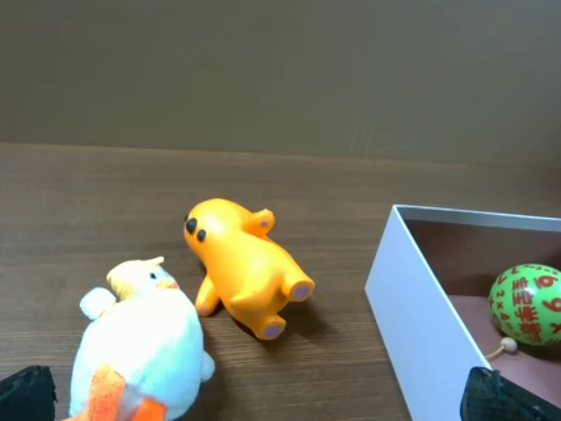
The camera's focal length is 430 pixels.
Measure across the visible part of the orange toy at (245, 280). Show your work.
True size: about 13.0 cm
Opposite edges: (199, 203), (278, 335)
Size in the image = sqrt((278 - 199)^2 + (335 - 203)^2) = 154 px
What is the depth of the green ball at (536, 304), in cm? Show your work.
True size: about 6.3 cm
Opposite edges: (536, 264), (536, 344)
Size in the image = 344 - 264 = 80 px
Distance = focal length * true size / size in the image = 430 * 6.3 / 80 = 33.9 cm
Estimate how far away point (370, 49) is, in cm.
56.5
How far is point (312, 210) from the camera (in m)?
0.508
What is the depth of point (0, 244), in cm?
38.9
